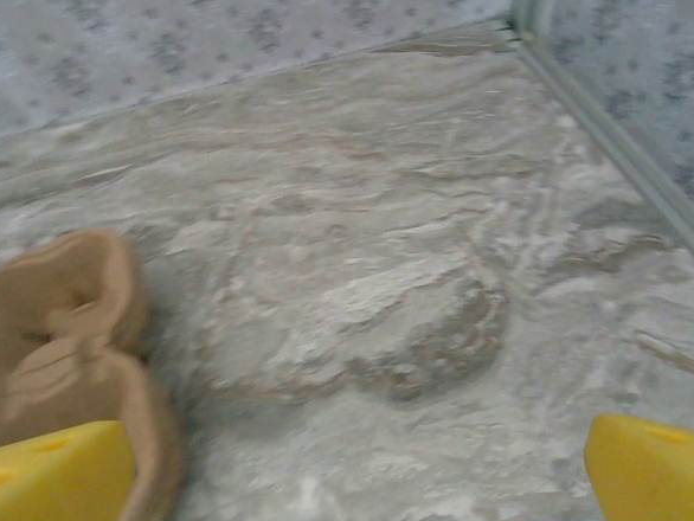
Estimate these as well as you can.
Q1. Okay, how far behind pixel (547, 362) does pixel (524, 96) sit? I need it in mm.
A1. Roughly 167 millimeters

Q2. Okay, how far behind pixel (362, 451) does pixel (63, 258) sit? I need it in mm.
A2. Roughly 54 millimeters

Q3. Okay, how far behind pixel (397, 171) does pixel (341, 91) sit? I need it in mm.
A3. Roughly 91 millimeters

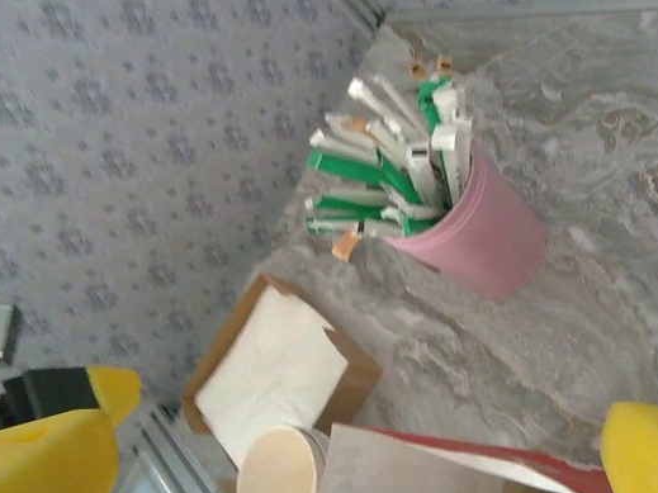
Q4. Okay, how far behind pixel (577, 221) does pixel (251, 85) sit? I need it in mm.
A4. Roughly 288 millimeters

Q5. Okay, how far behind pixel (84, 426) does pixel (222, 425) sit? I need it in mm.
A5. Roughly 549 millimeters

